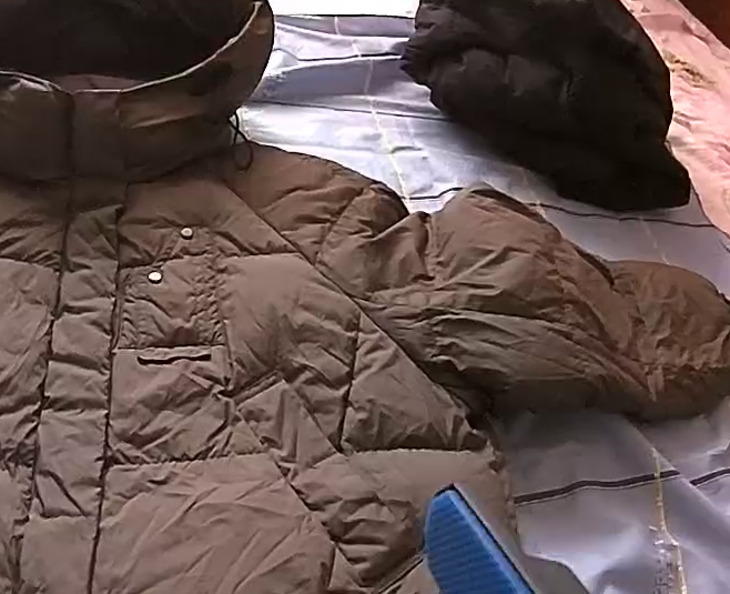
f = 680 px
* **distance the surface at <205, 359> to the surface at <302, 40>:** 0.607 metres
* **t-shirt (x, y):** No t-shirt visible
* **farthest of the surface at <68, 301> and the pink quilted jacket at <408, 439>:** Not in frame
